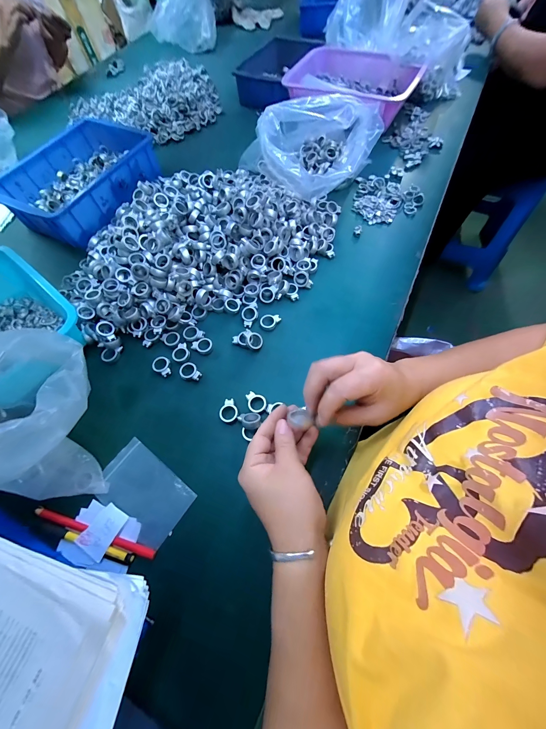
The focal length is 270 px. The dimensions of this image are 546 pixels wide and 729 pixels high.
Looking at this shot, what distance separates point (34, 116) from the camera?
30.40 inches

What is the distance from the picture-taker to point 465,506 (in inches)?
6.37

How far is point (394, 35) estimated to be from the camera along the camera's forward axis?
0.637 meters

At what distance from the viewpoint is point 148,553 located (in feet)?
1.020

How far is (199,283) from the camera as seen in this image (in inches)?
18.16

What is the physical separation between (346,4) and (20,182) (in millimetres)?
917

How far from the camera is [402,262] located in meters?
0.484

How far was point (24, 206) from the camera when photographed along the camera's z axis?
1.580 ft

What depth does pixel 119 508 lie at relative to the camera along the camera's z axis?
0.335 metres

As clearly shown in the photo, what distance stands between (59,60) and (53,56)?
0.016 metres

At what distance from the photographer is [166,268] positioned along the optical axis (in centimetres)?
43.9

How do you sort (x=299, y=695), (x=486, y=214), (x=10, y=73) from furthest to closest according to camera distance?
(x=486, y=214) > (x=10, y=73) > (x=299, y=695)

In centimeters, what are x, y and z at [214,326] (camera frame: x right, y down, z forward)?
(-9.9, -6.5, 45.0)

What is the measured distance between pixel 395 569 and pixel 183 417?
0.303m

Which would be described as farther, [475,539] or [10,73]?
[10,73]

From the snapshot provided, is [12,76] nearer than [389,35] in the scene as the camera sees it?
No

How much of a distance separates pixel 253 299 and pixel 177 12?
3.744ft

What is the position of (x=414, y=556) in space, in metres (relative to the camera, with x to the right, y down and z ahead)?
(0.080, 0.108, 0.150)

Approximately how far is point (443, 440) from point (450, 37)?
0.879 m

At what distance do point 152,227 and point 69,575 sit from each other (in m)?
0.465

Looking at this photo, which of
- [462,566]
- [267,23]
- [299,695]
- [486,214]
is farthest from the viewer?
[486,214]

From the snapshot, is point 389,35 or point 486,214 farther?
point 486,214

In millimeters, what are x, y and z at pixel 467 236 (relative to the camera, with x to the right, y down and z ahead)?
(1032, -678, 1423)
